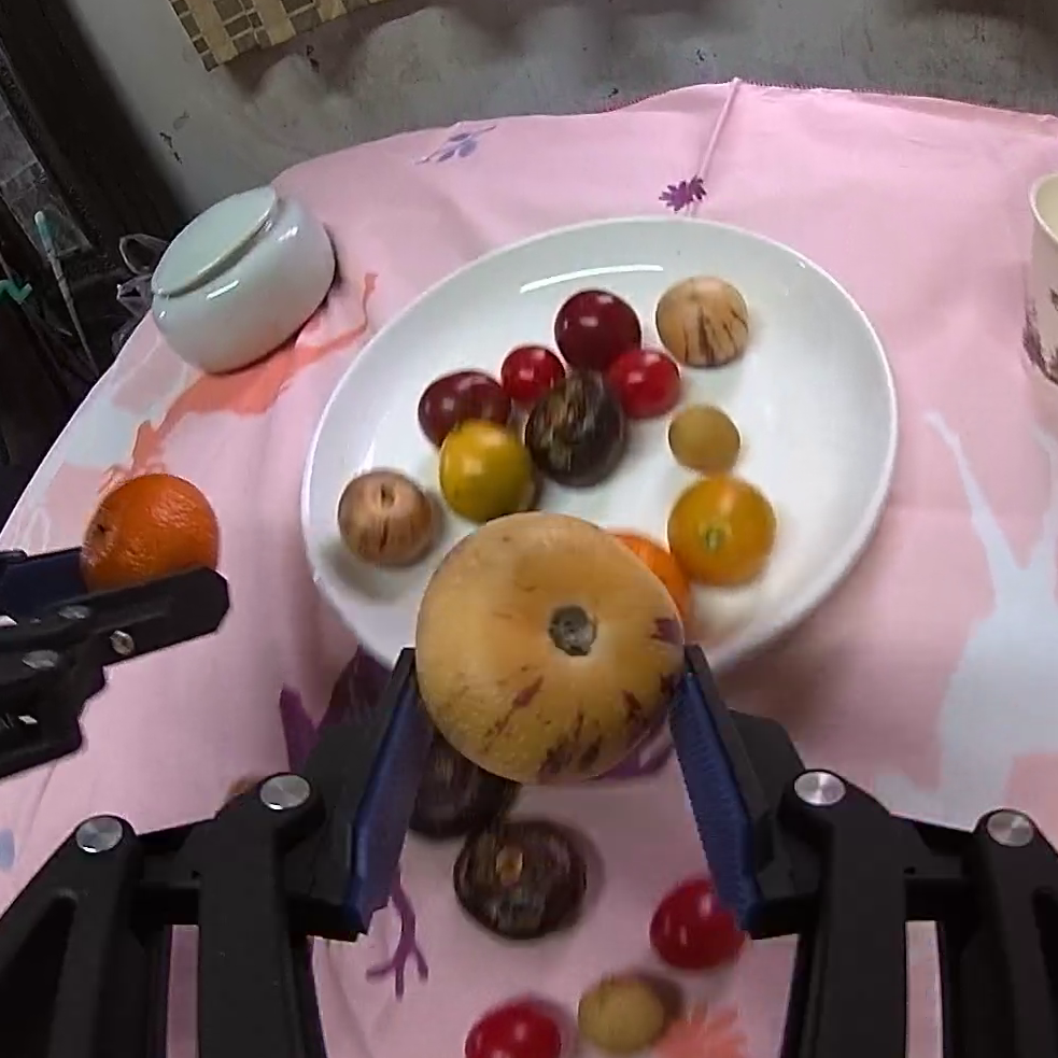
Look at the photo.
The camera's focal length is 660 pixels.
Q: If the camera were level and pointing due south, would the orange at column 154, row 525 be toward the west or east?
A: east
Q: To approach the brown fruit at column 549, row 647 from the side facing the orange at column 154, row 525, do I come in from the left or right, in the camera view?
A: left
Q: Which of the red tomato at column 645, row 379 or the brown fruit at column 549, row 647 survives longer if the picture is cropped upward from its bottom?
A: the red tomato
Q: Sorting items by how far they are from the camera, farthest first, does the orange at column 154, row 525 come after the red tomato at column 645, row 379?
A: yes
